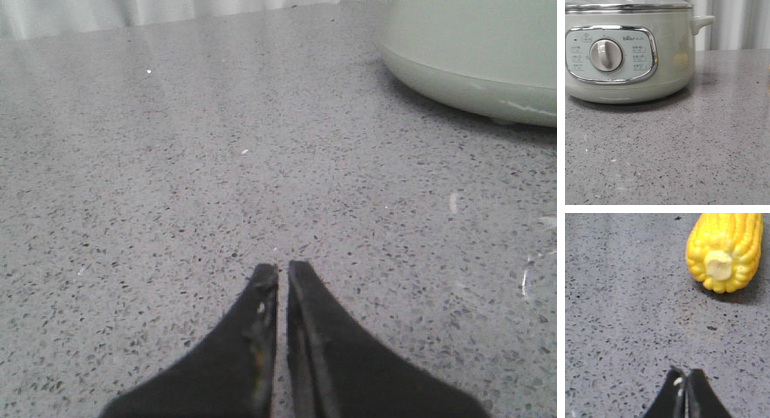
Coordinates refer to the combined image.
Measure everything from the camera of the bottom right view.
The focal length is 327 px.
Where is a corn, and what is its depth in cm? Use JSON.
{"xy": [728, 235], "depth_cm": 21.0}
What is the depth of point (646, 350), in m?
0.18
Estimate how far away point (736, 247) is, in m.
0.21
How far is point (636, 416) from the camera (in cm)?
14.8
